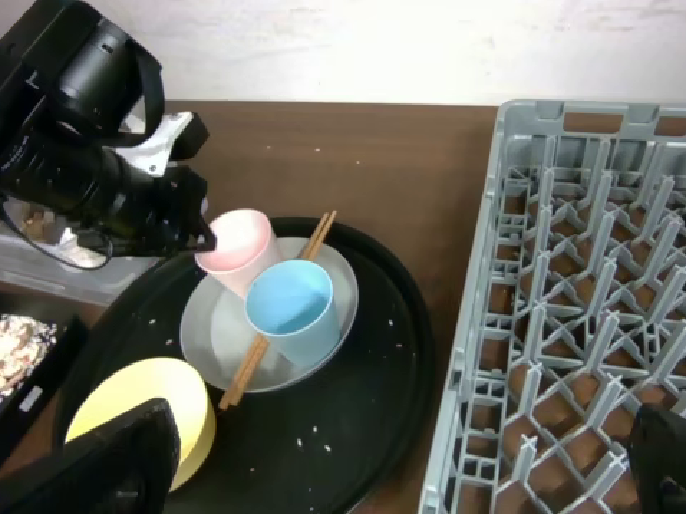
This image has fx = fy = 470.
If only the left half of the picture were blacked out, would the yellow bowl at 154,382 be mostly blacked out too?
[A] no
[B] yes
B
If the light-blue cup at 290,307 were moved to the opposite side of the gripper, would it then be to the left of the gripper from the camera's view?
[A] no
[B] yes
A
